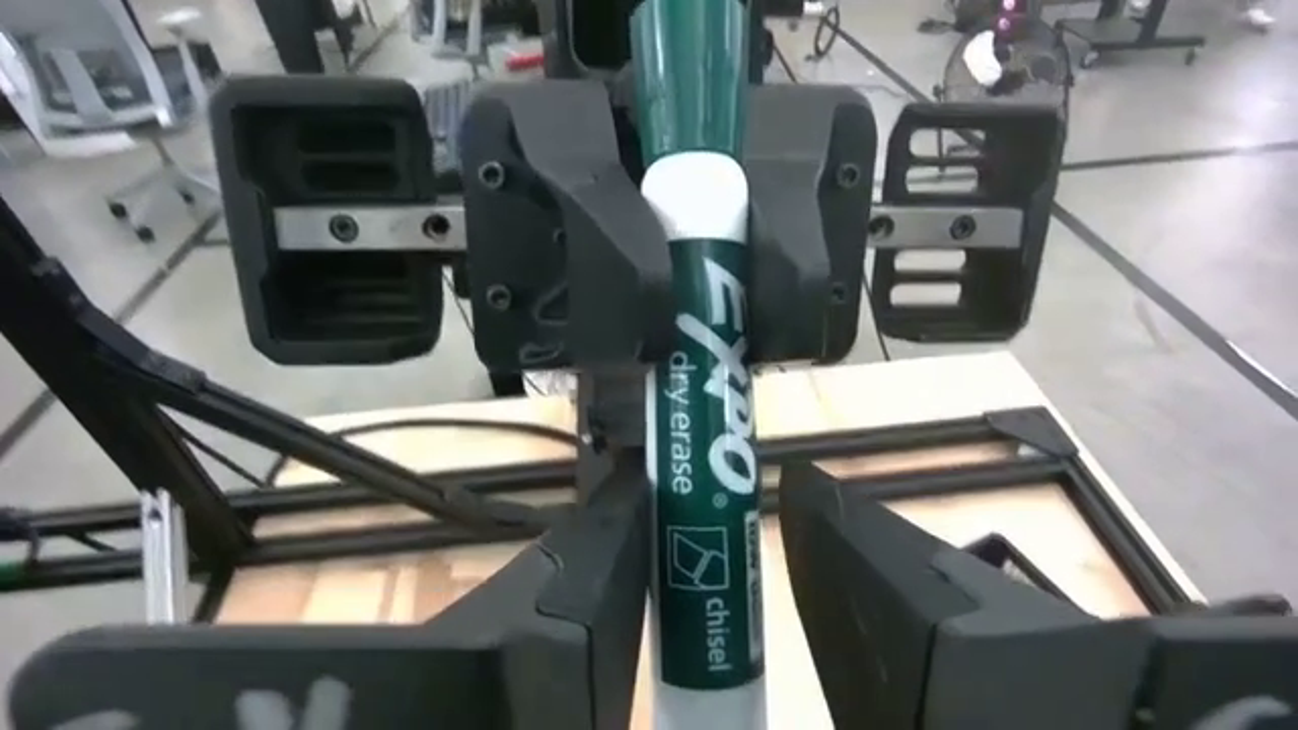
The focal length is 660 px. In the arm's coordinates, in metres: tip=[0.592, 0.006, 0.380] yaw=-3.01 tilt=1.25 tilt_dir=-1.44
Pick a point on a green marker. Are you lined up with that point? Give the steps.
Green marker: pixel (698, 406)
Where the gripper would land, going straight down: (714, 479)
Error right in the picture ≈ -0.003 m
Error up in the picture ≈ -0.004 m
Picture right, in the arm's axes = (cos(yaw), sin(yaw)) = (cos(-3.01), sin(-3.01)) = (-0.991, -0.131)
Picture up, in the arm's axes = (-sin(yaw), cos(yaw)) = (0.131, -0.991)
Move = error right × picture right + error up × picture up = -0.003 × (-0.991, -0.131) + (-0.004) × (0.131, -0.991) = (0.002, 0.004) m
Target = tip + move = (0.592, 0.006) + (0.002, 0.004) = (0.594, 0.010) m
Length of the move = √(0.002² + 0.004²) = 0.004 m
Lined up (within 0.02 m)? 0.004 < 0.02, so yes
